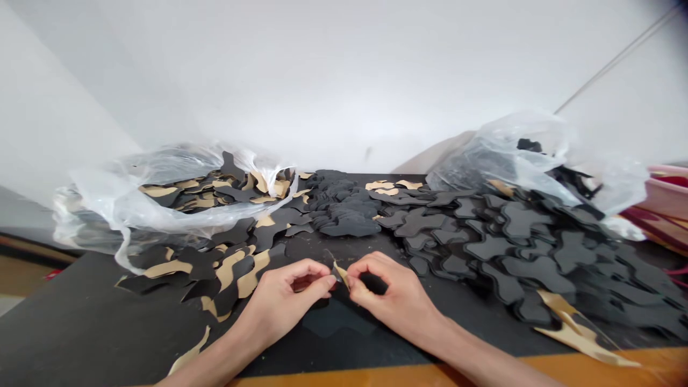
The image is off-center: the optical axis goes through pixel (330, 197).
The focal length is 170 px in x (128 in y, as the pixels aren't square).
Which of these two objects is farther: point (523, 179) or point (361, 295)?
point (523, 179)

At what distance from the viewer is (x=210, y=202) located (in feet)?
1.18

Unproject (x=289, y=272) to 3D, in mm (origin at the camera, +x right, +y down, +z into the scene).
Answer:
(-48, 117, 199)

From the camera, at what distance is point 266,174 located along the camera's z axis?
0.38 m

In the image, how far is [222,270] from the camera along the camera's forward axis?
0.26 m

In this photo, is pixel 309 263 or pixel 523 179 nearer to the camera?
pixel 309 263

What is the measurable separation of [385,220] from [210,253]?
1.134 feet

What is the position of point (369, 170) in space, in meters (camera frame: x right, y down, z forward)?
(0.135, -0.119, 0.569)

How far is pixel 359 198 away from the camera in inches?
15.42

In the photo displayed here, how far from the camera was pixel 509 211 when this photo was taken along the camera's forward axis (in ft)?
0.93

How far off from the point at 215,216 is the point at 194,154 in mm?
200

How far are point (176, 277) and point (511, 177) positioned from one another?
0.65 metres

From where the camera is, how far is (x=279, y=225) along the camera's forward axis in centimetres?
35.7

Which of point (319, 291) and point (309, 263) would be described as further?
point (309, 263)

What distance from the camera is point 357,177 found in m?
0.56

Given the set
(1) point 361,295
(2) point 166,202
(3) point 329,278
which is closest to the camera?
(1) point 361,295

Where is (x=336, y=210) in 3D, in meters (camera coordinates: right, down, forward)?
(0.014, 0.037, 0.353)

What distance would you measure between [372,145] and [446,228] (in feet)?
1.28

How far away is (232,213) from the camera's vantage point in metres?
0.33

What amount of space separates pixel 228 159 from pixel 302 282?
364 mm

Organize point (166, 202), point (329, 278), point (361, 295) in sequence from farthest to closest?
1. point (166, 202)
2. point (329, 278)
3. point (361, 295)

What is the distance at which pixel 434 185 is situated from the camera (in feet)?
1.70

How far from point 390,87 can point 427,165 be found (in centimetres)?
35.0
